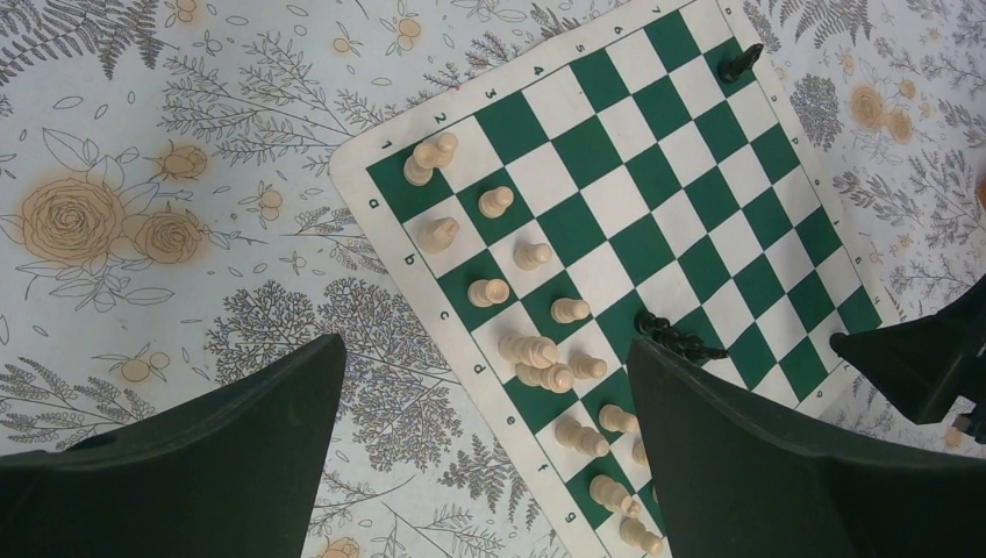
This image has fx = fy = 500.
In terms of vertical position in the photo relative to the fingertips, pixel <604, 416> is further down.
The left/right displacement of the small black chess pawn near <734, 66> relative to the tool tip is 0.173 m right.
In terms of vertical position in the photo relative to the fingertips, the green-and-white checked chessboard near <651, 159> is further up.
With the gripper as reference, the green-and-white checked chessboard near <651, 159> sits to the right.
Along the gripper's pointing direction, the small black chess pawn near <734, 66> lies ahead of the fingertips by 0.268 m.
